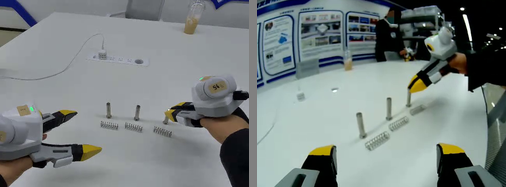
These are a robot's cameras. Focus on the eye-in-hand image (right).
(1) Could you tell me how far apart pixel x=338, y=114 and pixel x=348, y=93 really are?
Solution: About 159 millimeters.
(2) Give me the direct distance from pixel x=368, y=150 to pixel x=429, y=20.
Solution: About 2836 millimeters.
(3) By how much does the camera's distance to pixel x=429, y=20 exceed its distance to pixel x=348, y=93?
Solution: About 1554 millimeters.
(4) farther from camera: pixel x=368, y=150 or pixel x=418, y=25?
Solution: Pixel x=418, y=25.
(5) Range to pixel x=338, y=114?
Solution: About 300 millimeters.
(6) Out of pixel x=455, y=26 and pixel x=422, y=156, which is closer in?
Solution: Pixel x=422, y=156.
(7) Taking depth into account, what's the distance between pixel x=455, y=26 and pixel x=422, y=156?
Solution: About 4742 millimeters.
